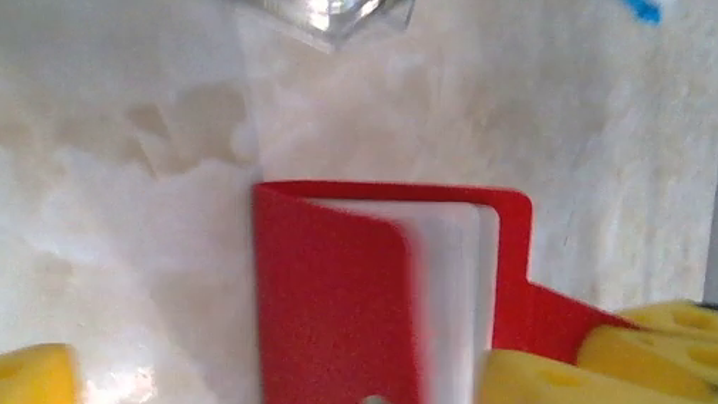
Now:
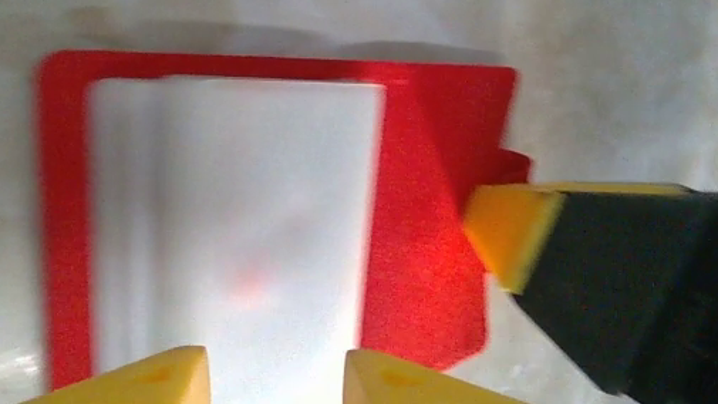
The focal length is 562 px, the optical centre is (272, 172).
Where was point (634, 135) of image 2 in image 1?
[554, 193]
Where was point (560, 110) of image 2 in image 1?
[492, 174]
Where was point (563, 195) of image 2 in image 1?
moved
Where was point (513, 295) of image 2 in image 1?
moved
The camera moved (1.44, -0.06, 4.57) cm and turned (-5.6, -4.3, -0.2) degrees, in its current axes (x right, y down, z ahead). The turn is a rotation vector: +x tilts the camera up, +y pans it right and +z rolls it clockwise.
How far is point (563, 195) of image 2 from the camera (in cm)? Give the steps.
Match in image 1: it moved, so can't triangulate
Estimated depth ≈ 15.7 cm
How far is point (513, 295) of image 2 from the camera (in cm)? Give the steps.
Match in image 1: it moved, so can't triangulate
Estimated depth ≈ 16.5 cm
